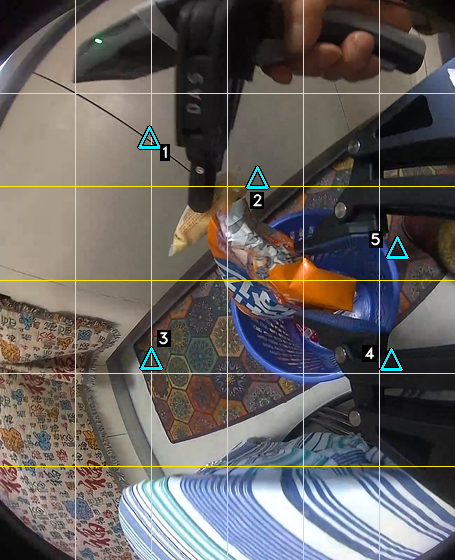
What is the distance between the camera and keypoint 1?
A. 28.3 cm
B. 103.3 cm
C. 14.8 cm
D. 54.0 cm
A. 28.3 cm
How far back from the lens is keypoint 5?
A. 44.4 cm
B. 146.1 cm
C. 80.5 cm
A. 44.4 cm
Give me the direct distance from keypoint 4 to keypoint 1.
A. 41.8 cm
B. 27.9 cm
A. 41.8 cm
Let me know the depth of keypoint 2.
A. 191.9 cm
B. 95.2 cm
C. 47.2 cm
C. 47.2 cm
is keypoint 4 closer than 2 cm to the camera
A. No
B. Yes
A. No
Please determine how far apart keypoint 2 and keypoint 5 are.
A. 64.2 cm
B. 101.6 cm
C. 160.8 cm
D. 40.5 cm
D. 40.5 cm
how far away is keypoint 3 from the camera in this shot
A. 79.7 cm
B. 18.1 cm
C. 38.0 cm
A. 79.7 cm
